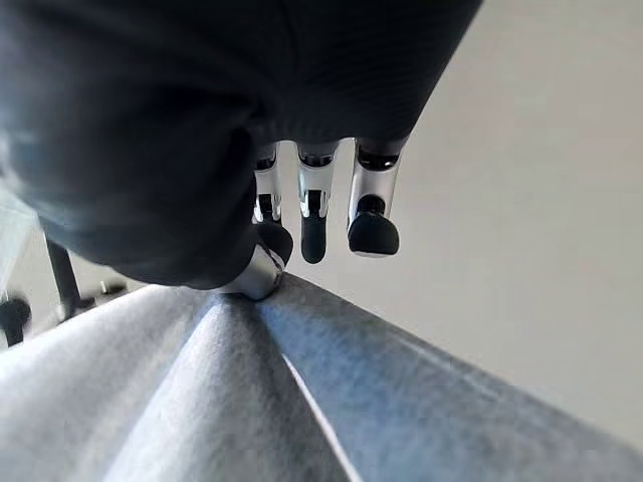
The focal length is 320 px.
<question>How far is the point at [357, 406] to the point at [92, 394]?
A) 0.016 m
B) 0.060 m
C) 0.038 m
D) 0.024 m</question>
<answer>B</answer>
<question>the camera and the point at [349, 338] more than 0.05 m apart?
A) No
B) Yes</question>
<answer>B</answer>
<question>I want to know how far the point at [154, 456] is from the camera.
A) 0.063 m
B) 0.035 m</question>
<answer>A</answer>
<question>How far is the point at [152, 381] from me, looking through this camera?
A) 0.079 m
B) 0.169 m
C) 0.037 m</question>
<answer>A</answer>
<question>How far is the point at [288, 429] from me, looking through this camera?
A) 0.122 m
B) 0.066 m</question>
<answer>B</answer>
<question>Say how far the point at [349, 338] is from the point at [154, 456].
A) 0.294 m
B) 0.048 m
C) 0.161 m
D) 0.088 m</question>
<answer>B</answer>
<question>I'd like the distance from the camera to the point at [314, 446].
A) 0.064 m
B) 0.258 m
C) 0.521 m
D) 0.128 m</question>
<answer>A</answer>
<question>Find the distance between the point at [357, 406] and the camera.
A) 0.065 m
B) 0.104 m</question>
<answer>A</answer>
